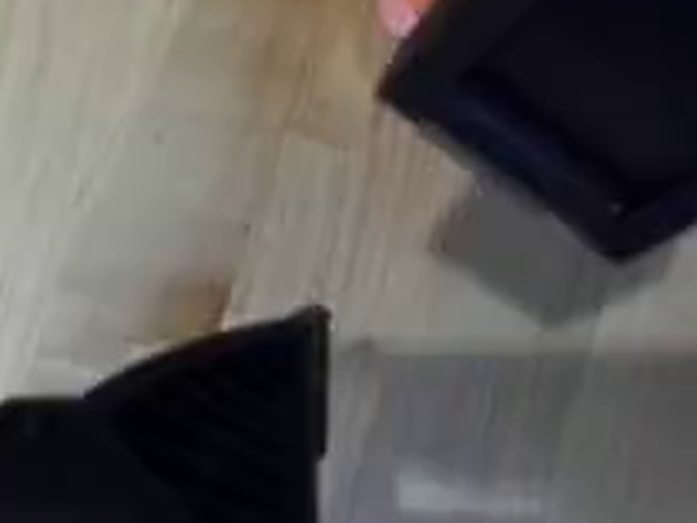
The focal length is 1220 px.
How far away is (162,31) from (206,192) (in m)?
0.047

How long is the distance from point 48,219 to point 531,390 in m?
0.134

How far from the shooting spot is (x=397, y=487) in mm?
302

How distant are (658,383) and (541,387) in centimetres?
2.8

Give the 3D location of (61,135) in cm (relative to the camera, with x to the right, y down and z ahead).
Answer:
(-7.7, -3.4, 32.9)

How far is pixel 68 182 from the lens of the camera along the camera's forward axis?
32.6cm

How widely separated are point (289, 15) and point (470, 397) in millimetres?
112

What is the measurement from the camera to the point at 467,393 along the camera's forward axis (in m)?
0.304

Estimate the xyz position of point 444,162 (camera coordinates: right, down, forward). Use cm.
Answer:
(2.5, -2.5, 31.5)

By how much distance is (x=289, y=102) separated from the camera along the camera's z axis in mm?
323

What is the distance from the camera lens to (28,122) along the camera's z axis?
1.085ft

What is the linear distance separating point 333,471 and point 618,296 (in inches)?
3.27

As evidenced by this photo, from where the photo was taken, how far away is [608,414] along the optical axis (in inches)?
11.77

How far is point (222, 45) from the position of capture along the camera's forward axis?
1.075 ft

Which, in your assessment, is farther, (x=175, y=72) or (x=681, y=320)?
(x=175, y=72)

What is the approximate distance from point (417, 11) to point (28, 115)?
0.365 ft

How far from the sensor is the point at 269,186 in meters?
0.319

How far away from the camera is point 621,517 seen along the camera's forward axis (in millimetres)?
295

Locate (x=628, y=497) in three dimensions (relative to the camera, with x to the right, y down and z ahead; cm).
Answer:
(6.8, 5.7, 29.5)
